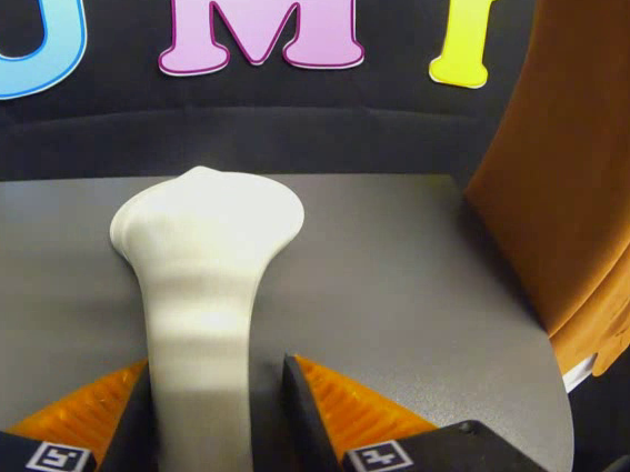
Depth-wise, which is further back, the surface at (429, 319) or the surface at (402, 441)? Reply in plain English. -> The surface at (429, 319) lies farther out.
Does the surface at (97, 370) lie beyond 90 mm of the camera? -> Yes.
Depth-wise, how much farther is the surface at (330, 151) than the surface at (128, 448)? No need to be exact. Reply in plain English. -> It's 649 mm farther away.
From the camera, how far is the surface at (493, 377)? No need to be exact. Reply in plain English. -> I'd estimate 175 mm.
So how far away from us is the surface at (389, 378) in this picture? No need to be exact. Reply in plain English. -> It's roughly 175 mm from the lens.
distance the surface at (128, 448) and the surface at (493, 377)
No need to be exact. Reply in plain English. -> Approximately 185 mm.
